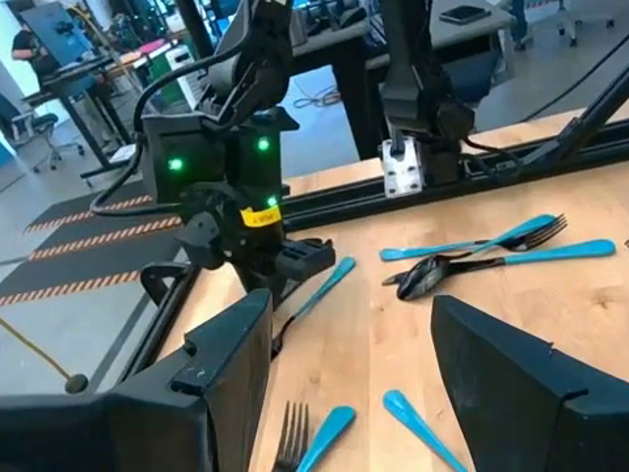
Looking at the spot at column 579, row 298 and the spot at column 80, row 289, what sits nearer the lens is the spot at column 579, row 298.
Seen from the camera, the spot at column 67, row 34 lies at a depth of 343 centimeters.
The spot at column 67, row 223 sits 339 centimeters from the camera.
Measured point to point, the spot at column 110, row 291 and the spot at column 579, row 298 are 235 centimeters apart.
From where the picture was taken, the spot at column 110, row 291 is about 230 centimeters away.
